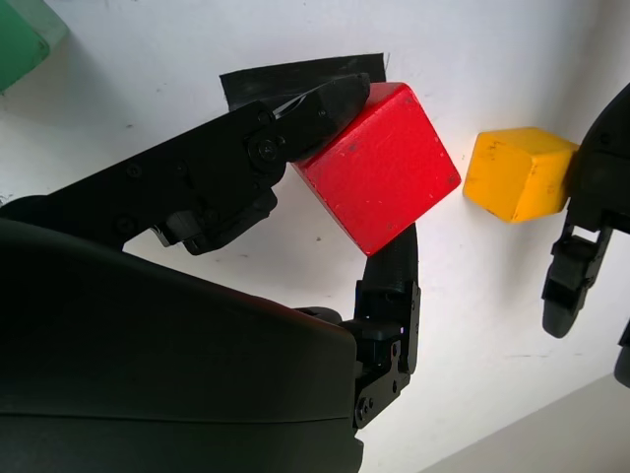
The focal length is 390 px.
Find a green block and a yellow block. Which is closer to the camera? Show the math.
Green block: at (31, 29), depth ≈ 10.6 cm
Yellow block: at (519, 165), depth ≈ 23.6 cm
Comparison: 10.6 < 23.6
Closer to the camera: green block
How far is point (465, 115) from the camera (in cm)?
25.0
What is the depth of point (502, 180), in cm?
25.1
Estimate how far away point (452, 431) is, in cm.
58.3
